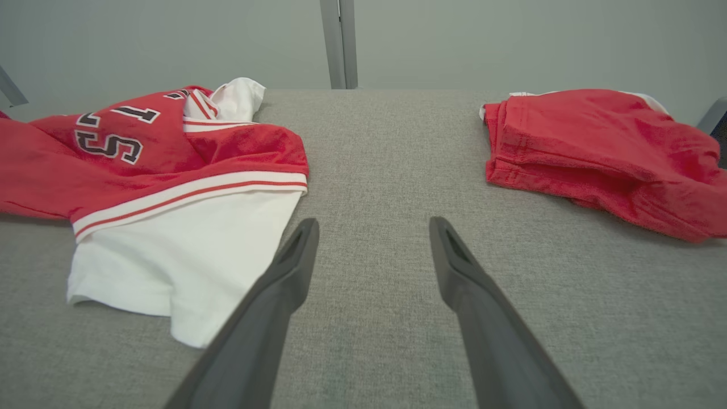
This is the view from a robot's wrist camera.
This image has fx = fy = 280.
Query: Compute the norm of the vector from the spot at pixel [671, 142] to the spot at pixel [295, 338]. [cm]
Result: 30.7 cm
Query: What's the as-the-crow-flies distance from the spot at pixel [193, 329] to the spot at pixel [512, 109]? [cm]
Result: 27.9 cm
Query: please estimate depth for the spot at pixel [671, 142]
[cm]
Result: 20.7 cm
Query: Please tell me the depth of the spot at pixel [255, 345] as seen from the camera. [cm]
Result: 6.1 cm
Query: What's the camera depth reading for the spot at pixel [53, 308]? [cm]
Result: 15.7 cm
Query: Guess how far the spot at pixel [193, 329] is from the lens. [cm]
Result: 14.5 cm
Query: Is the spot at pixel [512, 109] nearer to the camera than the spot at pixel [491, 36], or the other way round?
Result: the spot at pixel [512, 109]
